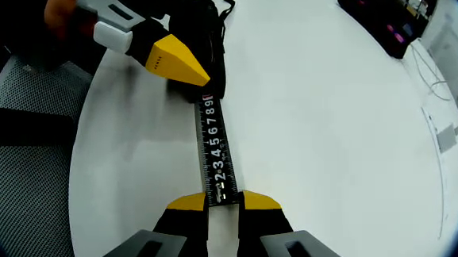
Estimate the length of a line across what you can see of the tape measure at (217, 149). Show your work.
Physical size ~ 2.2 cm
Edge pixels: (199, 153), (228, 147)
Size in pixels = sqrt((228 - 199)**2 + (153 - 147)**2) = 30 px
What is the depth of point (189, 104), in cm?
17.8
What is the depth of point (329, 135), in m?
0.145
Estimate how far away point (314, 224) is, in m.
0.105
